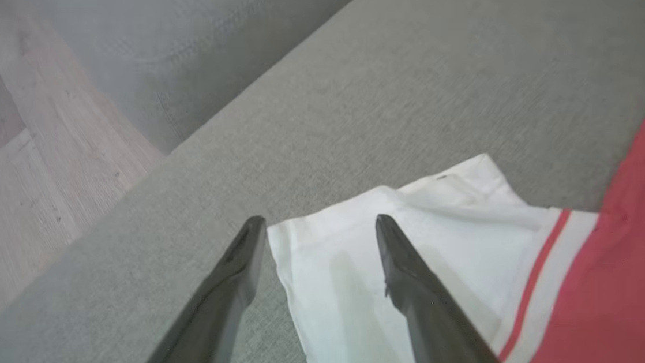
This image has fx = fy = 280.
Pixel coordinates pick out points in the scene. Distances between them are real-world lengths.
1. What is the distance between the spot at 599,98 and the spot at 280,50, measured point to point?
Estimated: 29.5 centimeters.
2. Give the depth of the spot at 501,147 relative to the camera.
It's roughly 15.7 centimeters from the lens.
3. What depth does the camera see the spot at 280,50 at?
Approximately 34.0 centimeters.
